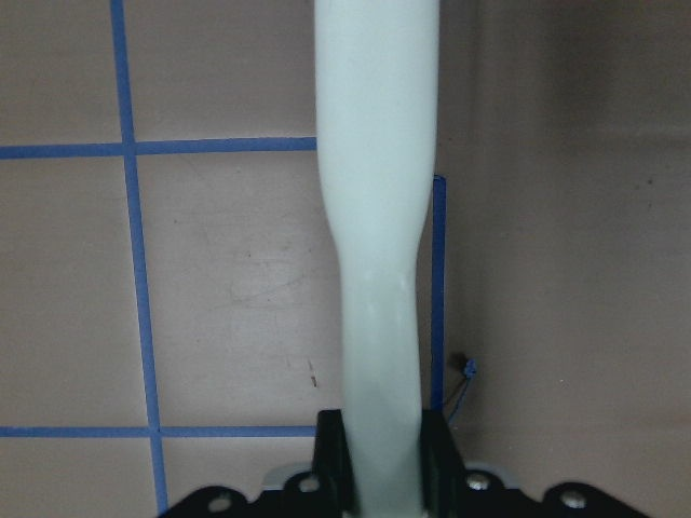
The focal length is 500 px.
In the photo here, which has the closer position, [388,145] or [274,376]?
[388,145]

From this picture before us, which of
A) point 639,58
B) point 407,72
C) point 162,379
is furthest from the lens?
point 162,379

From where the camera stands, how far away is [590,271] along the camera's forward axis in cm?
39.8

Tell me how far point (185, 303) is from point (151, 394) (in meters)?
0.086

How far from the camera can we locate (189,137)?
388mm

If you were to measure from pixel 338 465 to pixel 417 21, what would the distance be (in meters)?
0.118

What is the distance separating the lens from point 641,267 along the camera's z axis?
396 millimetres

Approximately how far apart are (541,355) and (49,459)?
0.434 meters

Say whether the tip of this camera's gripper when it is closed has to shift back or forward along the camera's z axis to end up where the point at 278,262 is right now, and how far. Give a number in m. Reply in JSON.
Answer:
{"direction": "forward", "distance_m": 0.243}

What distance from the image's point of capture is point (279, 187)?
39.3cm

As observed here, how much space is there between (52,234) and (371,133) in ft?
1.192

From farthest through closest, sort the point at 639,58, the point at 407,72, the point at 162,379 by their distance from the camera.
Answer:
the point at 162,379, the point at 639,58, the point at 407,72

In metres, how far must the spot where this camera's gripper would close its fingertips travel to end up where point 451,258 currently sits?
0.256

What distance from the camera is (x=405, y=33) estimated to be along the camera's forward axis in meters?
0.133

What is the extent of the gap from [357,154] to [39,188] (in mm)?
360

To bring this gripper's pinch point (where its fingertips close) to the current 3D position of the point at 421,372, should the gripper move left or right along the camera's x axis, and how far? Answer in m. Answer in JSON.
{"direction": "right", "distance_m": 0.049}

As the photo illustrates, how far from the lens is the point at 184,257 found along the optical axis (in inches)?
15.94

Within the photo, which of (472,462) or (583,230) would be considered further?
(472,462)

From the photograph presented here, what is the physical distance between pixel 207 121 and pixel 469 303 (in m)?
0.251

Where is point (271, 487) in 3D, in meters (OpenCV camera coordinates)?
(-0.019, 0.055, 0.122)

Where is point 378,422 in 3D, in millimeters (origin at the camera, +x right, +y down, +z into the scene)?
(8, 45, 139)

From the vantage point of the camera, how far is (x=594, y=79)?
0.373 meters

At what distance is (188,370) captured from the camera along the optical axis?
421 millimetres

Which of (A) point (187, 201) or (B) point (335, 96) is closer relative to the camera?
(B) point (335, 96)

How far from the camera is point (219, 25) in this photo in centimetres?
37.3

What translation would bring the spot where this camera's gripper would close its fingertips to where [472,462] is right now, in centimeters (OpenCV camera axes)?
(9.4, 11.5, 26.9)

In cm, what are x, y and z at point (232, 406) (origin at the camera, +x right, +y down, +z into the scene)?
(-9.8, 12.4, 42.6)
